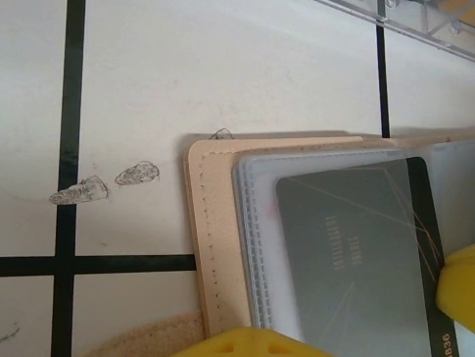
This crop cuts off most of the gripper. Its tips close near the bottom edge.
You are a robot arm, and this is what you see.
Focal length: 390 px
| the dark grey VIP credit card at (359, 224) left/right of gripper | right |
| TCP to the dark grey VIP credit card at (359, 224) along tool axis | 3.0 centimeters |
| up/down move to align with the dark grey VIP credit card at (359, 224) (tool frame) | up: 1.8 centimeters |
